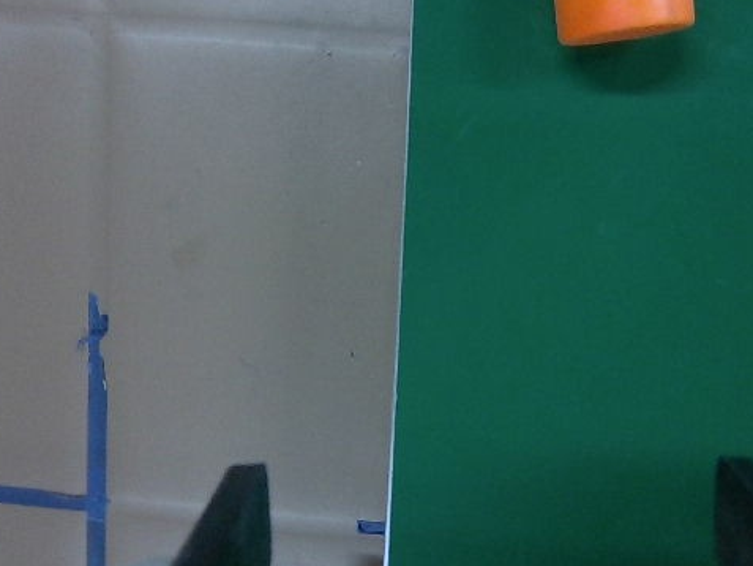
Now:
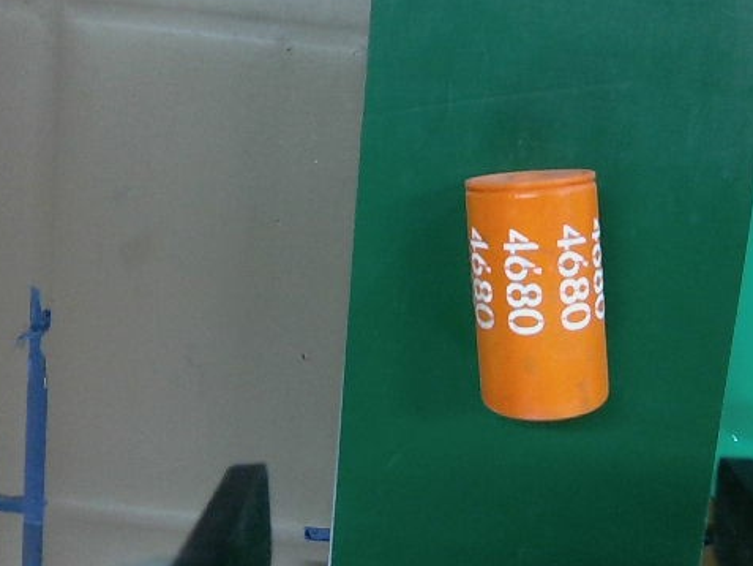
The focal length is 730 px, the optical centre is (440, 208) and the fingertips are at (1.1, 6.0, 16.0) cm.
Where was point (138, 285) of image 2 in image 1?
[191, 288]
